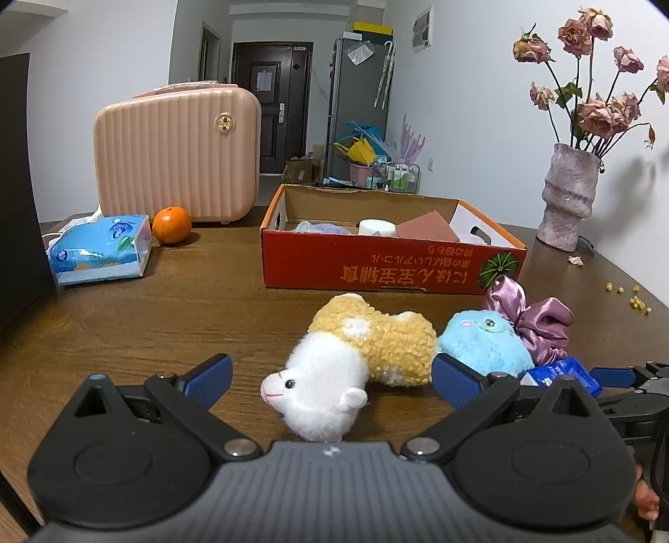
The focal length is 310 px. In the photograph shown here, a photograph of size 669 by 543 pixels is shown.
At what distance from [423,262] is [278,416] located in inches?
9.07

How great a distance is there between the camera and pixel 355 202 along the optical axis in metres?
0.54

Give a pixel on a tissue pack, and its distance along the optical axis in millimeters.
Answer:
(100, 248), 311 millimeters

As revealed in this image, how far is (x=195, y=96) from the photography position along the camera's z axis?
0.39 meters

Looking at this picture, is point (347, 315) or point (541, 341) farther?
point (541, 341)

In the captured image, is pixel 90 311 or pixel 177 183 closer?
pixel 90 311

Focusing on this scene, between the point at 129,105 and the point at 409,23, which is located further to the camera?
the point at 409,23

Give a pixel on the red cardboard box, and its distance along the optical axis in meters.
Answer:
[376,267], 0.345 meters

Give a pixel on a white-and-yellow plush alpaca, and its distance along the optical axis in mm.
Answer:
(351, 359), 202 mm

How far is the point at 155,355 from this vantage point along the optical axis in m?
0.24

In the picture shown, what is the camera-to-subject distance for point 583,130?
1.425 ft

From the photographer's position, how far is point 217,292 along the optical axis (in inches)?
13.36

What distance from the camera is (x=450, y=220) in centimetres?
55.9

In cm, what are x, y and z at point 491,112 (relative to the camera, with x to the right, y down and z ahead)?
(72.9, -77.3, 115.7)

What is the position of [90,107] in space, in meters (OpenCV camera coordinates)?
(-2.243, -1.596, 1.886)

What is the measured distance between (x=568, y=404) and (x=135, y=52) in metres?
3.16

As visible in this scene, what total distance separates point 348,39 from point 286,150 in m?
2.37

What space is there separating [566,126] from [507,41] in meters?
0.57

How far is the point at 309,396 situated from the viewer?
0.17 m

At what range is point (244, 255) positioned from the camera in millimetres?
423

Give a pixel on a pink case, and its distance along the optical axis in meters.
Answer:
(175, 154), 0.434 meters
